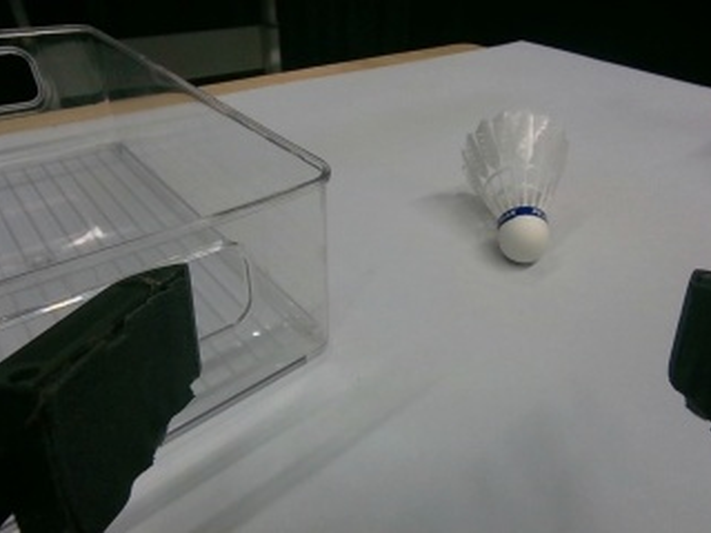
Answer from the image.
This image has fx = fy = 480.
> For this image, is point 172,154 less than 110 millimetres away from the camera? Reply YES or NO.
NO.
> dist point 292,265 to point 412,294 (mm)? No need to be exact. Answer in a sentence.
The direct distance between point 292,265 and point 412,294 works out to 85 millimetres.
> Estimate, in the real 3D scene, the distance from point 149,489 to point 172,154. Give it in mm. No need to be exact. Answer in a sentence.
The segment joining point 149,489 and point 172,154 has a length of 180 millimetres.
> Tell me the distance from the viewpoint to point 469,147. Give it in mm. No need to be exact. Answer in a sentence.
As far as I can tell, point 469,147 is 274 millimetres from the camera.
> Determine the distance from point 276,474 to point 469,147. Give it in mm. No need to be exact. Answer in a sentence.
Point 276,474 and point 469,147 are 201 millimetres apart.
> How far does point 292,265 lie from the point of view of this shot (mm)? No need to be exact. Answer in a sentence.
The camera sees point 292,265 at a depth of 159 millimetres.
> Are the camera and point 276,474 less than 62 millimetres apart? Reply YES or NO.
NO.
